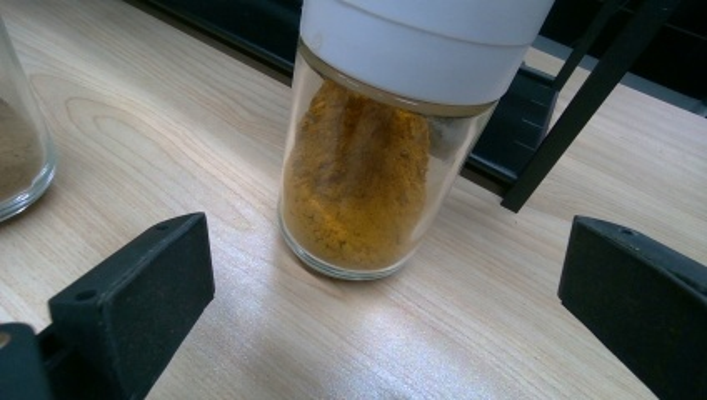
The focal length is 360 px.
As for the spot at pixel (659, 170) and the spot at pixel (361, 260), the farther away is the spot at pixel (659, 170).
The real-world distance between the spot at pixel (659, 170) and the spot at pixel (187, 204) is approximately 36 centimeters.
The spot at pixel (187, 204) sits 17 centimeters from the camera.
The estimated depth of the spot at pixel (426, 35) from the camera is 9 centimeters.
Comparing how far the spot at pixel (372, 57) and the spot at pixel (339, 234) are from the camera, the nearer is the spot at pixel (372, 57).
